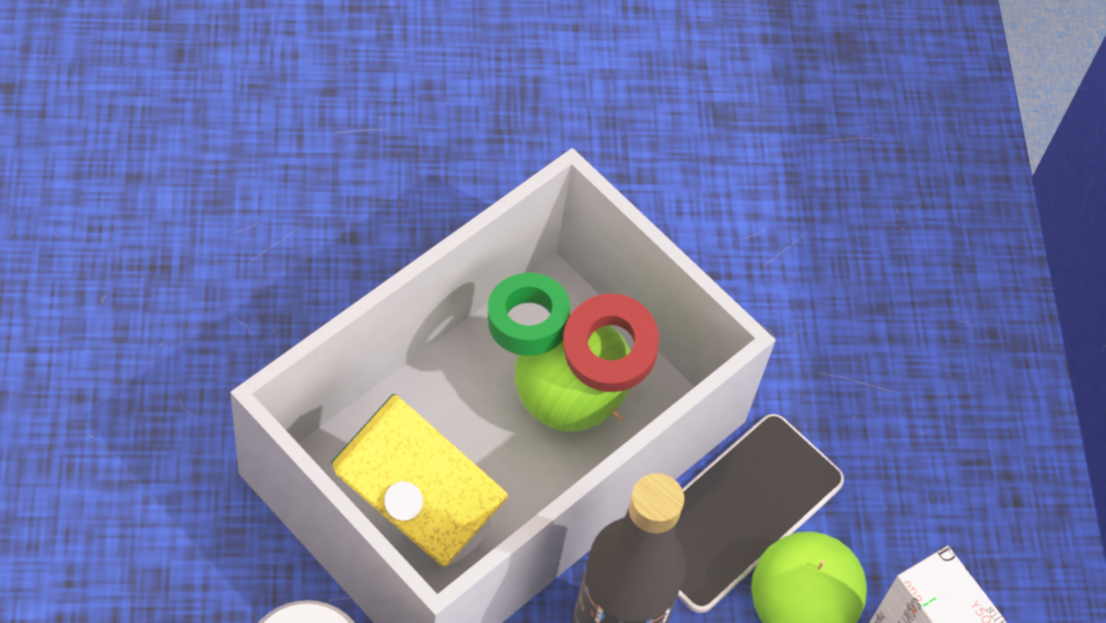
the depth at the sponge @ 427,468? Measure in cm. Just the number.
132
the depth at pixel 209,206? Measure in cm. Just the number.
151
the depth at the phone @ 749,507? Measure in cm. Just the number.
142
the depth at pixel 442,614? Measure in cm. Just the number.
125
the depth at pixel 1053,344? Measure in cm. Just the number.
152
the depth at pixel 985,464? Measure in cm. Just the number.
146
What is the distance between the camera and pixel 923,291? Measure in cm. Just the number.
153
